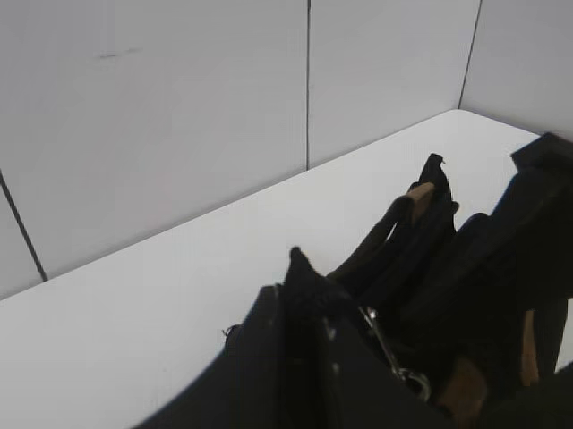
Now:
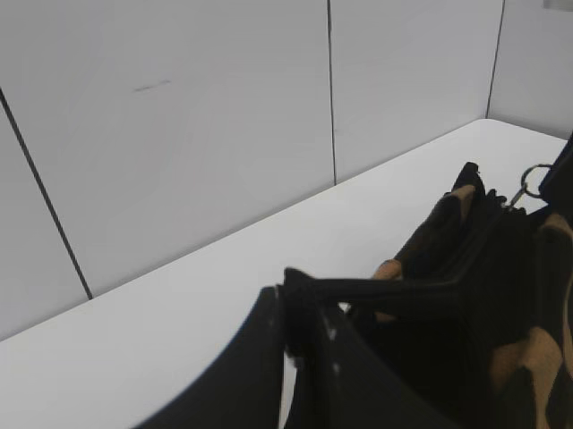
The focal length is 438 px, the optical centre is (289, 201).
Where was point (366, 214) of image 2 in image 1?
[337, 201]
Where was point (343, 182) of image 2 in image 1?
[315, 168]
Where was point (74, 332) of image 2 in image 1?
[26, 316]
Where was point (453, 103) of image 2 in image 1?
[427, 92]
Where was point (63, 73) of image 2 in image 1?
[17, 36]
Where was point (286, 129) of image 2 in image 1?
[259, 109]
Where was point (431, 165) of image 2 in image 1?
[404, 154]
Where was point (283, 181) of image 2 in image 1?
[254, 164]
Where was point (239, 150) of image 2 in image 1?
[209, 129]
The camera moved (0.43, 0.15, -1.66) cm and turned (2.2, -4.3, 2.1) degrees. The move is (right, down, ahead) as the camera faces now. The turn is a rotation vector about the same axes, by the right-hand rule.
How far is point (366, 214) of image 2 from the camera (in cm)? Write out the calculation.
Match in image 1: (337, 201)
Lens distortion: small
Without the rotation = (337, 201) rotated by (-2.2, 4.3, -2.1) degrees = (371, 216)
Disparity in x = 371 - 366 = 5 px, too small to triangulate
Depth ≈ 59.8 cm
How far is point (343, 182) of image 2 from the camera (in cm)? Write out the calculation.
Match in image 1: (315, 168)
Lens distortion: small
Without the rotation = (315, 168) rotated by (-2.2, 4.3, -2.1) degrees = (347, 183)
Disparity in x = 347 - 343 = 4 px, too small to triangulate
Depth ≈ 67.4 cm
